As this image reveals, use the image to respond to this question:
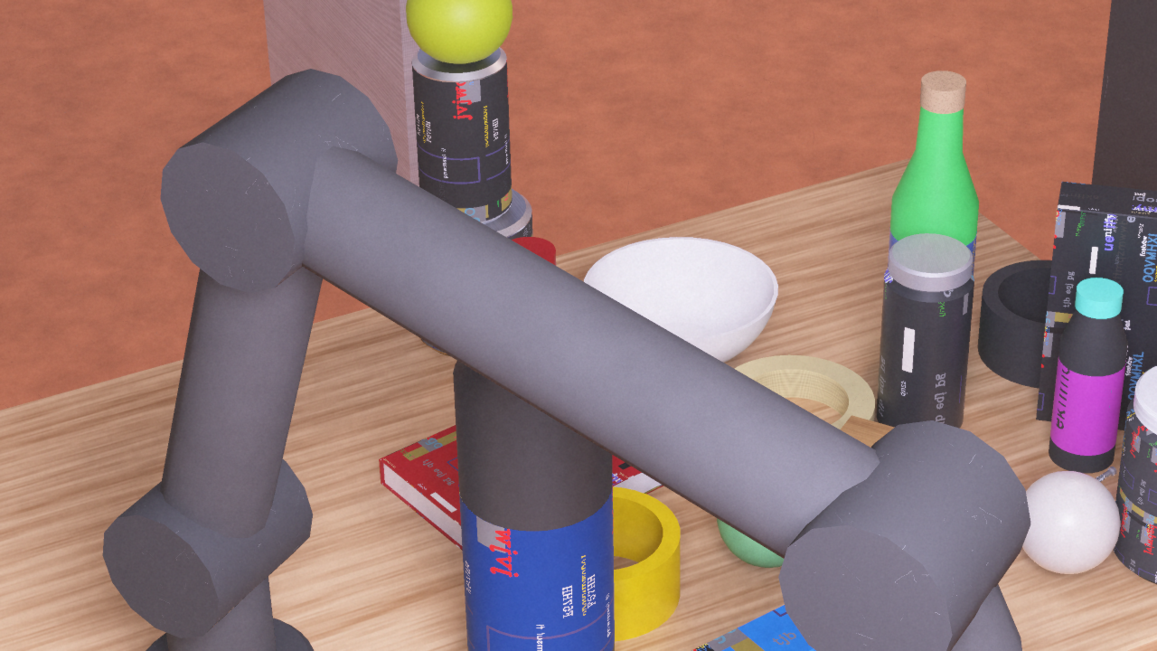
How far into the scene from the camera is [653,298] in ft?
6.064

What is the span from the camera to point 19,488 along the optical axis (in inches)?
66.38

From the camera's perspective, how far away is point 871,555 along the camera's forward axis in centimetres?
105.9

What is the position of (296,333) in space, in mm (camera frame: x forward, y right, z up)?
(1290, -147, -4)

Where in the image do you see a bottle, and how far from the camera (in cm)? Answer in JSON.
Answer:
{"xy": [531, 521], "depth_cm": 137.9}

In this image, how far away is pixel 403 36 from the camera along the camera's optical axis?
10.693 ft

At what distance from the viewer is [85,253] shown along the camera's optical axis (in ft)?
11.667

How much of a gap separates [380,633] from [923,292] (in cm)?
42.3

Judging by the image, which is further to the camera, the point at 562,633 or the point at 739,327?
the point at 739,327

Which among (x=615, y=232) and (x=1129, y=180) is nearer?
(x=1129, y=180)

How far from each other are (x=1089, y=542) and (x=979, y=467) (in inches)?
18.80

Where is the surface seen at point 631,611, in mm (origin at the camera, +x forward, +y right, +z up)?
(1531, 33, -177)

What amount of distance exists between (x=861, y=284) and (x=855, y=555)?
83.9 cm

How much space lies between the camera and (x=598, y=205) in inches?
143.52

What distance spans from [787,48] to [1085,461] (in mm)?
2454

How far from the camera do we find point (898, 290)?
5.421ft

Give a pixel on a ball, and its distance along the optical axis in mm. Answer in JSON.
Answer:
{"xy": [1070, 523], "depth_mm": 1548}

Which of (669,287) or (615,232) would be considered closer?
(669,287)

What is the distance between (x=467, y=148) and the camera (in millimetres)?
1724
